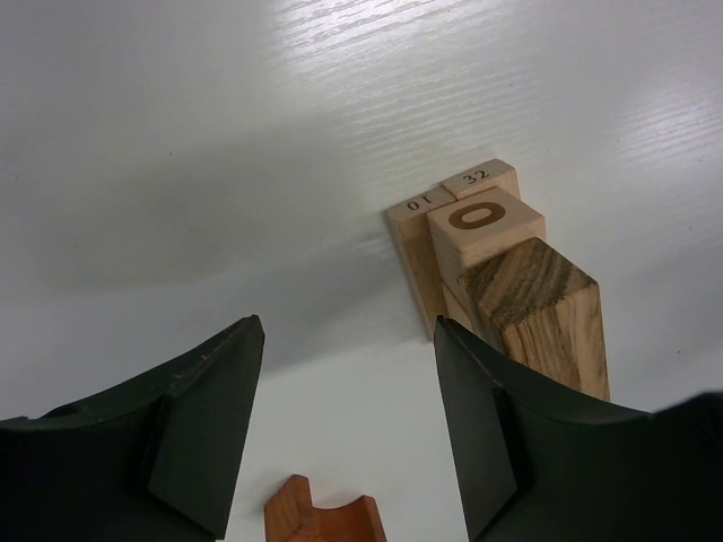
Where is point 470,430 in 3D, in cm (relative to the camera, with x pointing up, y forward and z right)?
(-3.7, 10.2, 2.4)

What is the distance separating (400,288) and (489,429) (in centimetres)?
10.9

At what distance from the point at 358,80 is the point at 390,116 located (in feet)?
0.054

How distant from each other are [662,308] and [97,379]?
28.1 cm

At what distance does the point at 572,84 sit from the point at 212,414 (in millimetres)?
166

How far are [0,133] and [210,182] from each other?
0.195 feet

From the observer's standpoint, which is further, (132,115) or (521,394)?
(132,115)

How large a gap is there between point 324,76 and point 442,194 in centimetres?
6.0

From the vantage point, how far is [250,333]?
137 millimetres

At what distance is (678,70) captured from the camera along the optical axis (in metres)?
0.173

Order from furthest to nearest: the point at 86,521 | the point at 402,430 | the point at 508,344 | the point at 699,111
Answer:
the point at 402,430 > the point at 699,111 > the point at 508,344 > the point at 86,521

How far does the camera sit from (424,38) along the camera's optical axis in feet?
0.476

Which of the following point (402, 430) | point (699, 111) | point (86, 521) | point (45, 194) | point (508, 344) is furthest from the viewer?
point (402, 430)

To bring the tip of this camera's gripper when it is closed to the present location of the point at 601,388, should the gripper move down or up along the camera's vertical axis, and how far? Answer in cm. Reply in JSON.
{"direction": "down", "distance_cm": 1.9}

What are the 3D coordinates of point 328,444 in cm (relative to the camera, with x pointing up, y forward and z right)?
(-9.0, 22.9, -2.0)

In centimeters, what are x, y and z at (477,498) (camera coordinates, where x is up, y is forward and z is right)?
(-5.0, 9.6, 2.4)

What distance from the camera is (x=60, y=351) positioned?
0.547 ft

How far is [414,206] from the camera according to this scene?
0.167 m

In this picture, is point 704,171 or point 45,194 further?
point 704,171

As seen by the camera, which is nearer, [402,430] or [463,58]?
[463,58]

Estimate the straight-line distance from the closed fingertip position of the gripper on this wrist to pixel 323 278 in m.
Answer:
0.036

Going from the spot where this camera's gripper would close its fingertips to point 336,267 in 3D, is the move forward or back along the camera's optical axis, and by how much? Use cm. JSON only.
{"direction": "forward", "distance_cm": 3.0}

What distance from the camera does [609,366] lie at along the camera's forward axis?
256 millimetres

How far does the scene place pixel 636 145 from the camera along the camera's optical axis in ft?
0.609

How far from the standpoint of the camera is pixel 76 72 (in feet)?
0.414

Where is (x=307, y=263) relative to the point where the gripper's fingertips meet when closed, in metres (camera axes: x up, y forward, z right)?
(0.022, 0.026, -0.016)

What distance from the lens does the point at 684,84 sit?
0.177 metres
